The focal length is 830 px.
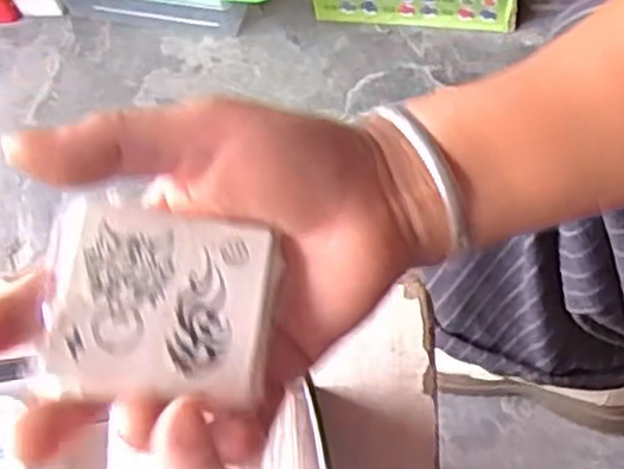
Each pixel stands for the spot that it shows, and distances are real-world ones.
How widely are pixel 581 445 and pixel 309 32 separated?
57.8cm

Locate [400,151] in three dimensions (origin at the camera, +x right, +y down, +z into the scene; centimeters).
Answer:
(3.0, -2.8, 27.9)

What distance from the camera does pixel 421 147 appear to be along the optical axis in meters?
0.281

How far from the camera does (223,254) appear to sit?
10.45 inches

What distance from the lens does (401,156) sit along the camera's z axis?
10.98 inches

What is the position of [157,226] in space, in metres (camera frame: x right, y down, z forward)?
(-0.047, -0.003, 0.265)

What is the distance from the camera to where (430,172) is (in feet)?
0.919

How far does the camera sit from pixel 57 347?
0.248 m

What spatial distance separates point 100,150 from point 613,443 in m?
0.650

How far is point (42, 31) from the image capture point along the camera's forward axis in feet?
3.415

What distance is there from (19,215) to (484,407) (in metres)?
0.539

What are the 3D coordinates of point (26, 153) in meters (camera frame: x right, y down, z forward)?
(-0.080, -0.023, 0.244)

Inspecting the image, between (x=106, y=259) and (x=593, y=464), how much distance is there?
0.619m

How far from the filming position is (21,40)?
104.2 cm

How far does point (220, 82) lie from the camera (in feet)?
3.269

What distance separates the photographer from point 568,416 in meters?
0.741
